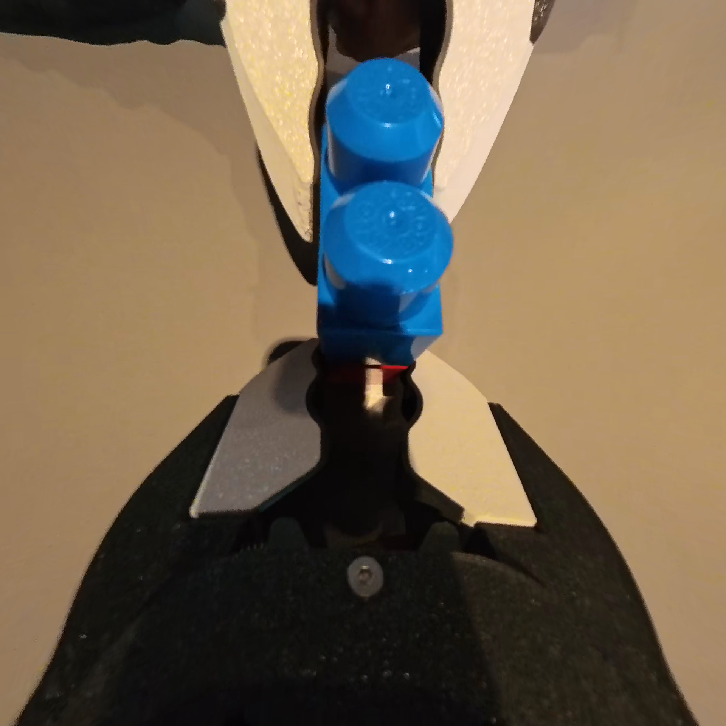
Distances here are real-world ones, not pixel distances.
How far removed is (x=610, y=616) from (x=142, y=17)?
1.112 feet

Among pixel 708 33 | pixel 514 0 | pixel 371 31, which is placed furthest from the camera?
pixel 708 33

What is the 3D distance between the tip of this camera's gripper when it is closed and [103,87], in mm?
218

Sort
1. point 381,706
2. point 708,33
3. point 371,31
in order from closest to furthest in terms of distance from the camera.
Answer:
point 381,706, point 371,31, point 708,33

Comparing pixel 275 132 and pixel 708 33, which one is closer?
pixel 275 132

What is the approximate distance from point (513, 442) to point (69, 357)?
0.627 feet

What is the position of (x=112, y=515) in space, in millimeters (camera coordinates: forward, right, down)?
(130, -107, 65)

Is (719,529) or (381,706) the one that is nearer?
(381,706)

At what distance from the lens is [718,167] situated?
18.7 cm

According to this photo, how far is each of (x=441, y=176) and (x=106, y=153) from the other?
194mm

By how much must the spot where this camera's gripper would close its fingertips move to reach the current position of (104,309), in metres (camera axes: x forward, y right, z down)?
(0.007, -0.127, -0.016)

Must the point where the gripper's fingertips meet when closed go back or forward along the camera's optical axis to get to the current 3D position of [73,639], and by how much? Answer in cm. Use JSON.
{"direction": "back", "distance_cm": 9.8}

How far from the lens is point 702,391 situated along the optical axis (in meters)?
0.155

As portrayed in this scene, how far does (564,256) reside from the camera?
0.169m

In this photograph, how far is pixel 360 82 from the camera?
0.215ft

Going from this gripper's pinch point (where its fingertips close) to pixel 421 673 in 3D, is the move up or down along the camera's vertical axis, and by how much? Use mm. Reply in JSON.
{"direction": "down", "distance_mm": 51}

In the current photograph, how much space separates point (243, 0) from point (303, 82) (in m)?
0.021

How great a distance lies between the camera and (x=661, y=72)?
7.98 inches

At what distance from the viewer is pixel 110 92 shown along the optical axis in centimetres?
17.9

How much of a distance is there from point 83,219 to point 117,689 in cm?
20.5

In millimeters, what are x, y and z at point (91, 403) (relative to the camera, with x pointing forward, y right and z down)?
(140, -125, 19)

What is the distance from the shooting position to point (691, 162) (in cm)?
18.7

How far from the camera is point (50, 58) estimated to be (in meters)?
0.182

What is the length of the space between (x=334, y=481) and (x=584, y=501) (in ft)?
0.321

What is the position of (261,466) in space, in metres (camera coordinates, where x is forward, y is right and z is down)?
(0.070, -0.023, 0.024)

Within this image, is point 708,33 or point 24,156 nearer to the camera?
point 24,156

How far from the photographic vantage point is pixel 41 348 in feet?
0.474
